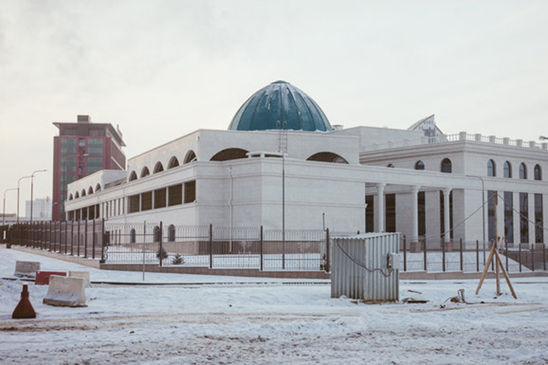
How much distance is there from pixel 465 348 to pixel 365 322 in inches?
135

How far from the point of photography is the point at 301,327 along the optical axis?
1419 cm

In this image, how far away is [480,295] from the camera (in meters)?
22.3

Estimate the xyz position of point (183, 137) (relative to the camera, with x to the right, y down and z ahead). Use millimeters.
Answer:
(-8539, -4284, 60094)

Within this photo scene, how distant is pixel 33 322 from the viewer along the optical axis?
14375mm

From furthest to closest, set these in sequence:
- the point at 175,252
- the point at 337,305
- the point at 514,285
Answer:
the point at 175,252, the point at 514,285, the point at 337,305

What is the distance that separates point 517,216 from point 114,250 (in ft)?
155

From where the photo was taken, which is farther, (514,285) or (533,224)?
(533,224)

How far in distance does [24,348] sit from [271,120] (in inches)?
2167

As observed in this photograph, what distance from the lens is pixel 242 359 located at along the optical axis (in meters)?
10.8

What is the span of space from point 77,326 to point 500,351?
8.75 meters

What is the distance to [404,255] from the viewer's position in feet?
104

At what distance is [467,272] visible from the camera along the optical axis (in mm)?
36250

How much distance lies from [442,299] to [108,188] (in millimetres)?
61650

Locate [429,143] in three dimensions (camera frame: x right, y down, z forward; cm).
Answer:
(1624, -404, 6644)

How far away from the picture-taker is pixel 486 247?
60.9 meters

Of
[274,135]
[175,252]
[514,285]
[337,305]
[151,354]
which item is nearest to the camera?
[151,354]

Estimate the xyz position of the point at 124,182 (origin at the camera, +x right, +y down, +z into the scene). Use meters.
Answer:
(-17.41, 0.04, 74.12)

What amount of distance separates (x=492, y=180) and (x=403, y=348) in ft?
188

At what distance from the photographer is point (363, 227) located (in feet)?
184

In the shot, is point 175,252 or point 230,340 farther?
point 175,252

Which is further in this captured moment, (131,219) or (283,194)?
(131,219)

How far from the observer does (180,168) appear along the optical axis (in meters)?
57.4
